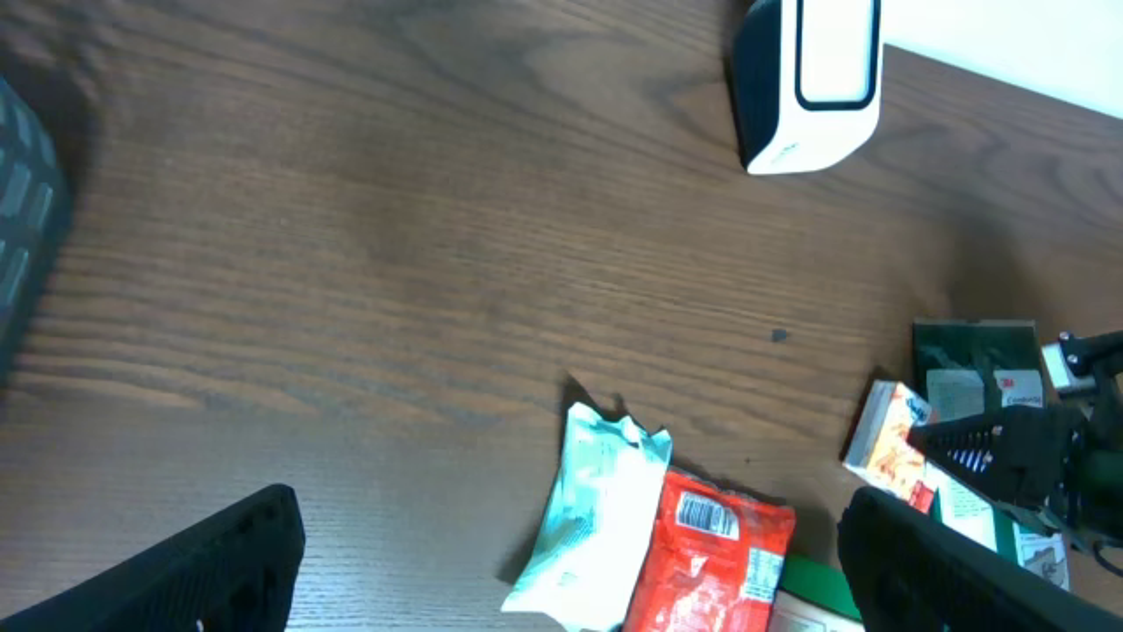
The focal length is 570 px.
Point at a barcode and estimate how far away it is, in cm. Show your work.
Location: (704, 515)
Opposite edges: (679, 507), (737, 523)
Size in the image = √((737 − 679)² + (523 − 507)²) = 60 px
True size ≈ 4.0 cm
Distance from the camera = focal length × true size ÷ size in the image = 570 × 4.0 ÷ 60 = 38.0 cm
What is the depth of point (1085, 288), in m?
0.549
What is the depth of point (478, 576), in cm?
34.3
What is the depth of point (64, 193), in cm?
29.2
